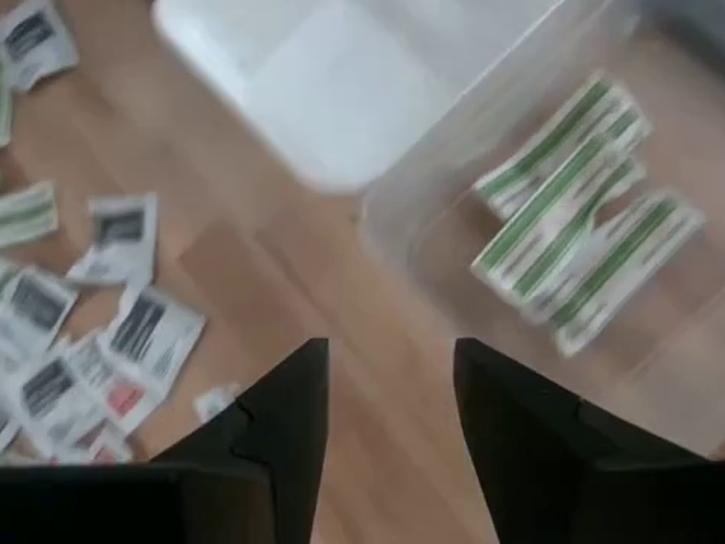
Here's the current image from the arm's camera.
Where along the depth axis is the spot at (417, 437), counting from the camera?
0.240 m
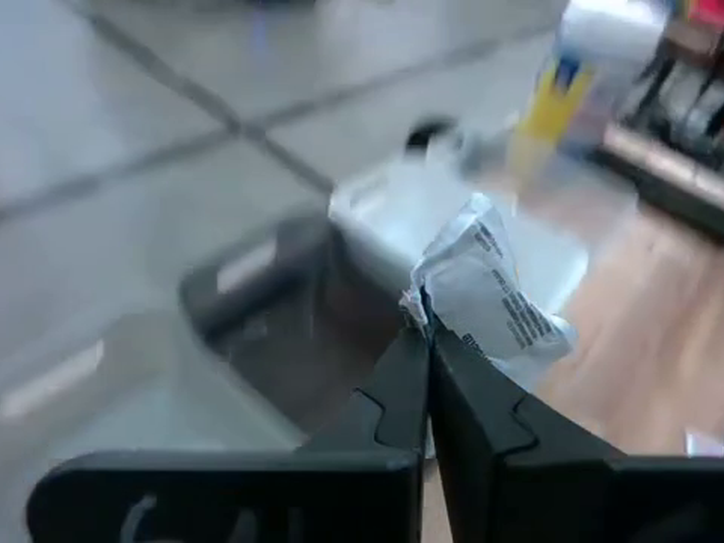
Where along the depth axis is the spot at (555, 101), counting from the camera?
0.545 m
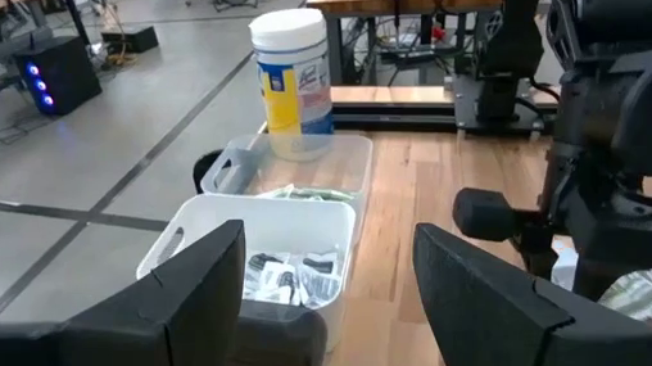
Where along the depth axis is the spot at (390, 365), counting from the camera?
0.376 m
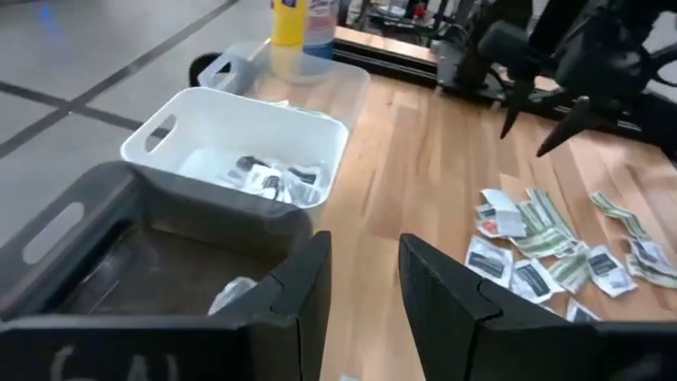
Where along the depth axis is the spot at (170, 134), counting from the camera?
0.373 m
